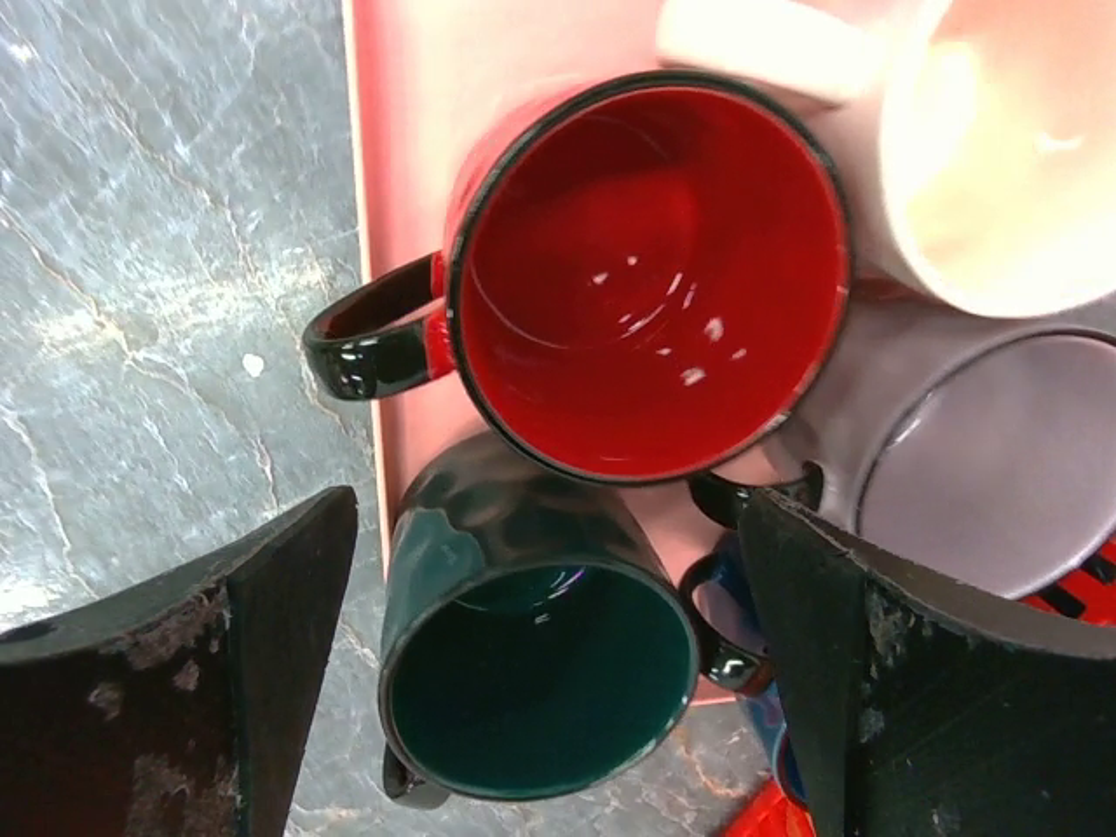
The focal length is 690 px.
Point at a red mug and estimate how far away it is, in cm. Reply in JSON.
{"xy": [637, 278], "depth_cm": 22.0}
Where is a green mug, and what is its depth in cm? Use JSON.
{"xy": [544, 649], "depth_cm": 25.2}
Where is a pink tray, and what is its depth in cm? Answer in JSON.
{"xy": [436, 68], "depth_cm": 19.1}
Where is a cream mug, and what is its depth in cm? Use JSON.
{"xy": [963, 114], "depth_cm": 19.5}
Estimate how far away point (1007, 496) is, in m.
0.220
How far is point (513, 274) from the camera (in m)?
0.214
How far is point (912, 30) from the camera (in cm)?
12.7
